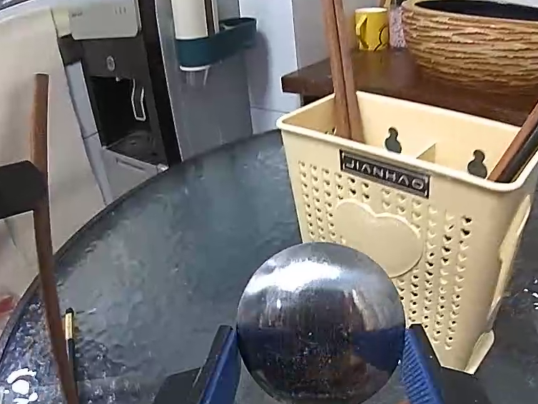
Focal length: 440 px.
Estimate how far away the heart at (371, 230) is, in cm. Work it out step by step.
True span ≈ 5.5 cm
Endpoints: (337, 205), (417, 263)
Span in pixels = √((417 − 337)² + (263 − 205)²) = 99 px
Distance from the camera = focal length × true span / span in pixels = 440 × 5.5 / 99 = 24.4 cm
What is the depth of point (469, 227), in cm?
19.5
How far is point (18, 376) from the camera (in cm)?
28.4
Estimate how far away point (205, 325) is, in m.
0.33
